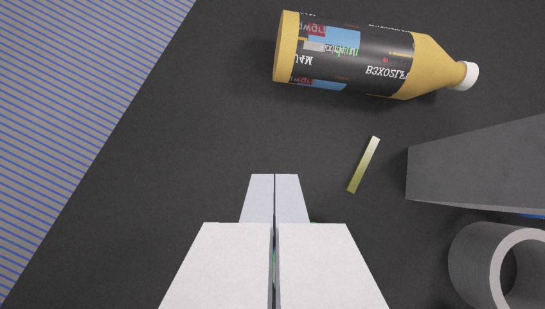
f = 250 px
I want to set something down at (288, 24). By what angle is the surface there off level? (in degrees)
6
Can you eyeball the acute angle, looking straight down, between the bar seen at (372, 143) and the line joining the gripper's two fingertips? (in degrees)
62
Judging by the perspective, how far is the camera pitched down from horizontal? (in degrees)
80
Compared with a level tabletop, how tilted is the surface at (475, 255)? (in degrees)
90
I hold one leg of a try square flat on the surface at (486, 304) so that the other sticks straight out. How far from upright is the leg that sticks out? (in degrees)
90
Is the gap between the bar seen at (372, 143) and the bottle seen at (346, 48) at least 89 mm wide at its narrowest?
No.
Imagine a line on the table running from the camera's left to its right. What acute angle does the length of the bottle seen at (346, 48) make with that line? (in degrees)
6
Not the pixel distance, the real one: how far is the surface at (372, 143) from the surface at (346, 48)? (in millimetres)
110
